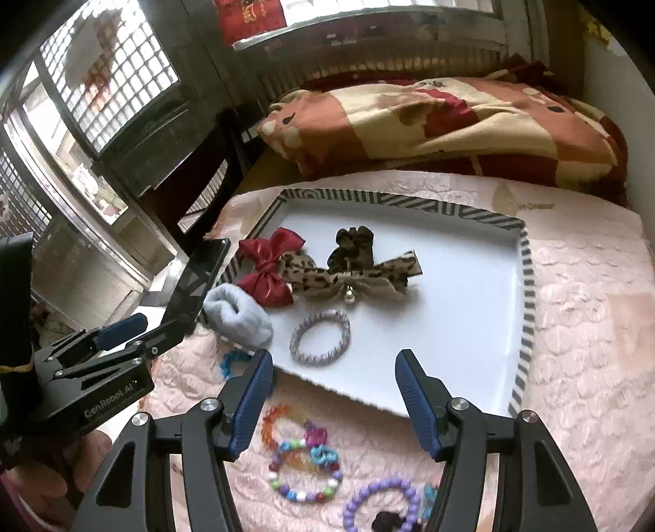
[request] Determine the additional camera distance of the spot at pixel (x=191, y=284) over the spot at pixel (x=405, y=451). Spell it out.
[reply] one hundred sixty-four millimetres
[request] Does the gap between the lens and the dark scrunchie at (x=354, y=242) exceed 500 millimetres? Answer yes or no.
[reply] no
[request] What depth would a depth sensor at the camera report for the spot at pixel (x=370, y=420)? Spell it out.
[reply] one hundred ninety-four millimetres
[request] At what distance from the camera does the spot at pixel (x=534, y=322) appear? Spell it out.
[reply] one hundred fifty-nine millimetres
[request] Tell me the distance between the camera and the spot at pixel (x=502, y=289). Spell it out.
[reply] two hundred seventeen millimetres
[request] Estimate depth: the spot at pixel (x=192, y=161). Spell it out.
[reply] four hundred eighteen millimetres
